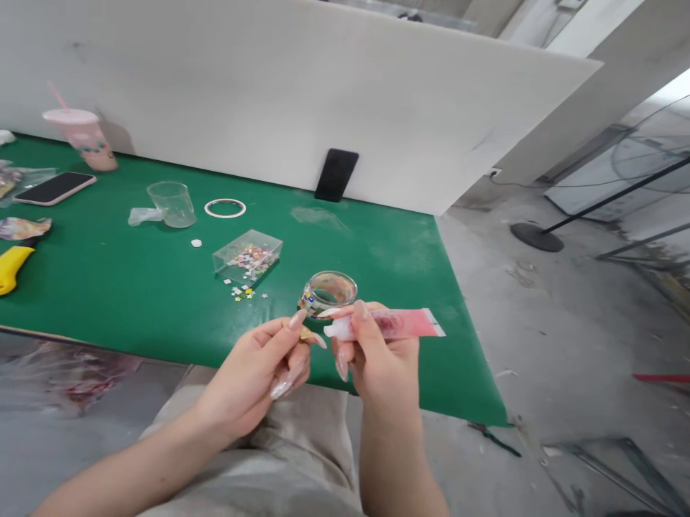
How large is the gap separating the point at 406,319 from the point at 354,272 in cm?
28.1

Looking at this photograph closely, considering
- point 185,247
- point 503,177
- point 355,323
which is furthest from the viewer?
point 503,177

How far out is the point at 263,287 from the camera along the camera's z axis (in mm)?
382

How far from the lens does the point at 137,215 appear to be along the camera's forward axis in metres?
0.387

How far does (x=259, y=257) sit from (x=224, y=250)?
7.1 cm

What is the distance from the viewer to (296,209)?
57.4 cm

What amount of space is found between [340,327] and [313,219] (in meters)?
0.440

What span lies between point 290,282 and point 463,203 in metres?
2.123

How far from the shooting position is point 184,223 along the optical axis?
0.422m

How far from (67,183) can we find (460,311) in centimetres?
89.7

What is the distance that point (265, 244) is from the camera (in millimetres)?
414

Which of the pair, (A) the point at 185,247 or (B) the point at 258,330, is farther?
(A) the point at 185,247

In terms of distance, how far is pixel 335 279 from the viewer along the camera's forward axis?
1.181ft

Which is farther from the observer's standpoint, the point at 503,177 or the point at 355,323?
the point at 503,177

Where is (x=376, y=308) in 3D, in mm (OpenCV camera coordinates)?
(24, 53, 192)

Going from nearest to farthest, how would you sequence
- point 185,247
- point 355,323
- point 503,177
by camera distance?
1. point 355,323
2. point 185,247
3. point 503,177

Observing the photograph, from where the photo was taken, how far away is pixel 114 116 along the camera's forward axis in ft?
1.505

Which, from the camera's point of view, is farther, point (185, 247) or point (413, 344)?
point (185, 247)

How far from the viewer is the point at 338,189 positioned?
621mm

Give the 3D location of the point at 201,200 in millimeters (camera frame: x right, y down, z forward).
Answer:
(-347, -190, 495)

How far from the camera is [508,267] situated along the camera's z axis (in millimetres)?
1988

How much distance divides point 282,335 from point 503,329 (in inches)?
68.06

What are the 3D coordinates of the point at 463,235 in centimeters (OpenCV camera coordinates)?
(95.0, -25.6, 209.3)
